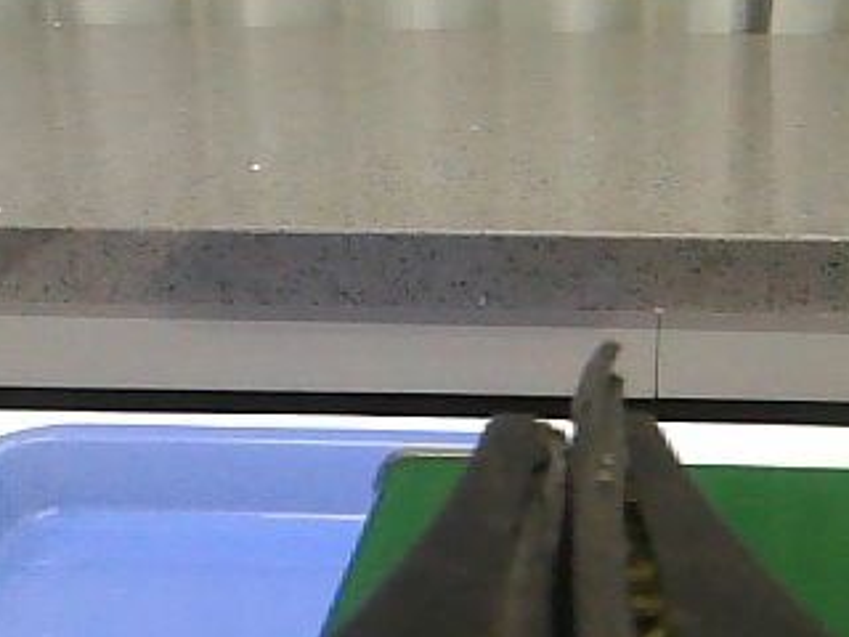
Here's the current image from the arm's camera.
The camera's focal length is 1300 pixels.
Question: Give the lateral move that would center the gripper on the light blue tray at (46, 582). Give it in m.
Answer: 0.185 m left

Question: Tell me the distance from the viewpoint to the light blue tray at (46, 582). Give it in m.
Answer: 0.473 m

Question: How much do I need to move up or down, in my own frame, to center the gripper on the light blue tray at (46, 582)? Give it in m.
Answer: 0.220 m down

